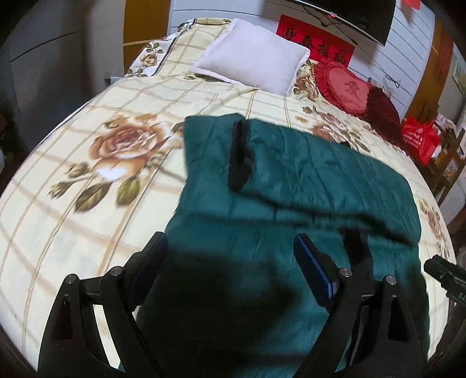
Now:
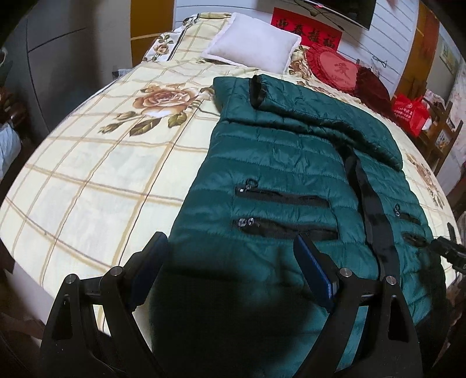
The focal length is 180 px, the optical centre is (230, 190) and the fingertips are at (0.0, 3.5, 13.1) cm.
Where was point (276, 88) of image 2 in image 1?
[271, 150]
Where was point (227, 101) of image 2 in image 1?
[192, 172]
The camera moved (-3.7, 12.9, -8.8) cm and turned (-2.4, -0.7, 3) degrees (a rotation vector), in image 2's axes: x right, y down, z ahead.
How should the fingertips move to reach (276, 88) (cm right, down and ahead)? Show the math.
In image 1: (271, 150)
Lens distortion: too large to triangulate
Estimated depth: about 27.0 cm
Right of the camera: about 8.0 cm
Down from the camera: about -17.8 cm
From the fingertips = (right, down, depth) - fingertips = (8.0, -17.8, 27.0) - (0.0, 3.5, 13.1) = (8.0, -21.3, 13.9) cm
Is that point where the fingertips would close? no
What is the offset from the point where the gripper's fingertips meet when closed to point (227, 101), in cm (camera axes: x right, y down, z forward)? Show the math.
In image 1: (192, 172)
Lens distortion: too large to triangulate
Estimated depth: about 28.6 cm
Right of the camera: about -0.5 cm
Down from the camera: about -15.6 cm
From the fingertips = (right, down, depth) - fingertips = (-0.5, -15.6, 28.6) - (0.0, 3.5, 13.1) = (-0.5, -19.1, 15.5) cm
Is that point where the fingertips would close? no
